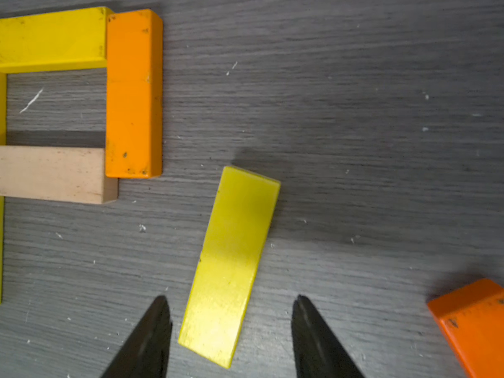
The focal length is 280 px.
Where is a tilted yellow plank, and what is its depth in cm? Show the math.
Location: (231, 264)
Endpoints: (203, 357), (253, 173)
Size in pixels = sqrt((253 - 203)**2 + (357 - 173)**2) = 191 px
Physical size ~ 8.9 cm
Distance from the camera = focal length * physical size / size in pixels = 280 * 8.9 / 191 = 13.0 cm
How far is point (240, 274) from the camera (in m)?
0.137
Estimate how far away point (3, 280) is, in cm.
19.5
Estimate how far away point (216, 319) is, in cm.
13.9
